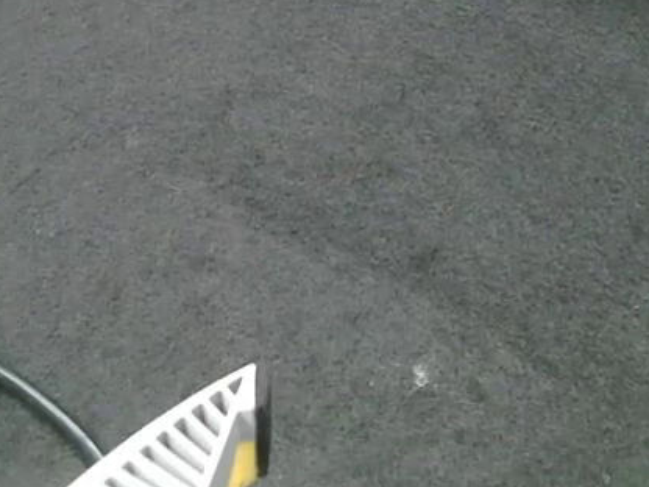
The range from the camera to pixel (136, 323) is 19.4 centimetres.
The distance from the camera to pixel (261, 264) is 20.7 centimetres.
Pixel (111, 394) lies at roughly 18.1 centimetres from the camera.
